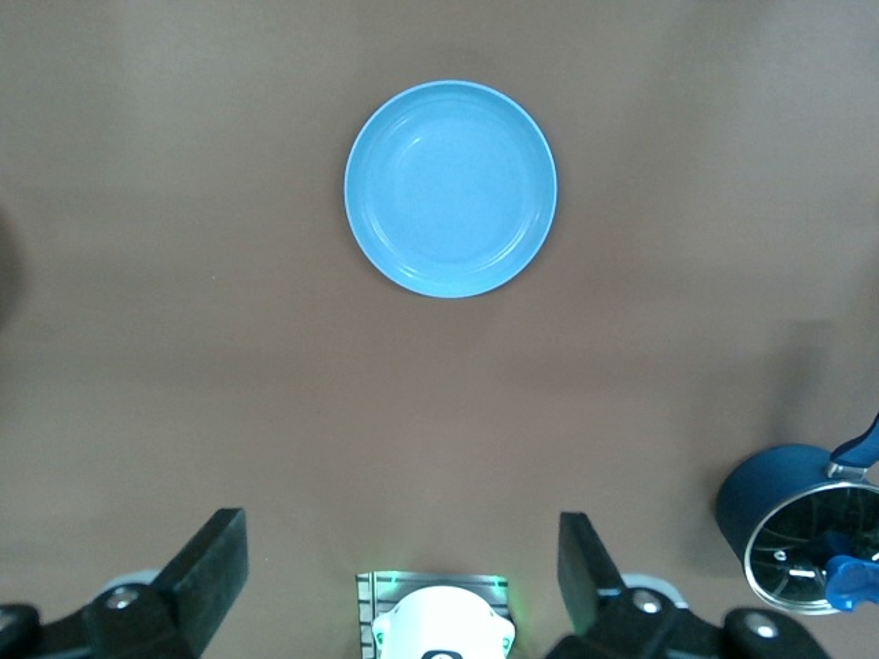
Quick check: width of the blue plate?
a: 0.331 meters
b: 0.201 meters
b
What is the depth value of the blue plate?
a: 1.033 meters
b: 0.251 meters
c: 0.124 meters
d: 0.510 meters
d
